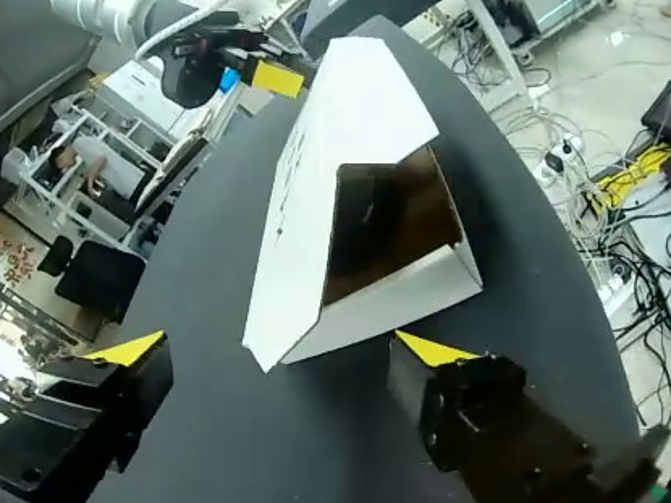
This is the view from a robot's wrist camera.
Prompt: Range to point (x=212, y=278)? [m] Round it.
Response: About 0.41 meters from the camera.

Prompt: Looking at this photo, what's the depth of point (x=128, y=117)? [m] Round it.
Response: The depth is 3.17 meters.

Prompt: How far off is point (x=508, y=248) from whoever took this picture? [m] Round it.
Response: Approximately 0.17 meters.

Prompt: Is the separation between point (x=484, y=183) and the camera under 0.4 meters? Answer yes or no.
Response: yes

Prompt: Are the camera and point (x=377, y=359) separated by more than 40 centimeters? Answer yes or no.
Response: no

